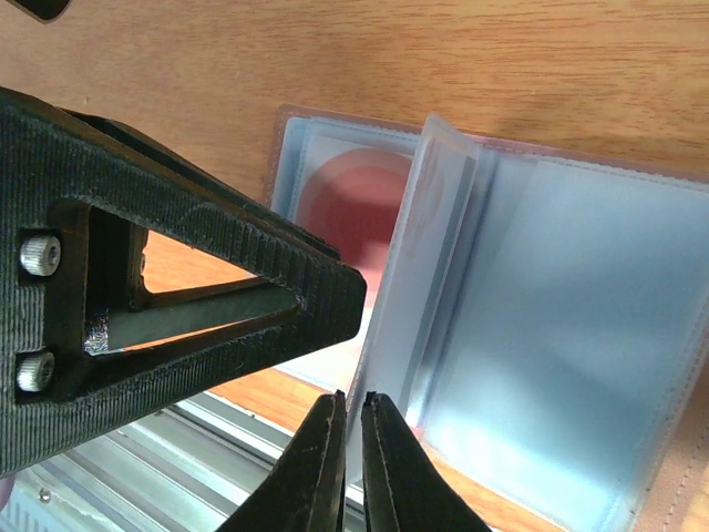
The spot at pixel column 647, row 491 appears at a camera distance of 0.123 m.
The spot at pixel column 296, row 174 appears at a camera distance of 0.156 m.
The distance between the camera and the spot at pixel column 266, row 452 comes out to 0.206 m.
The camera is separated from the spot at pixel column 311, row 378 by 0.171 m.
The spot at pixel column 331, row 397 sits 0.090 m from the camera.
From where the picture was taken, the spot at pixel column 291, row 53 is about 0.167 m away.
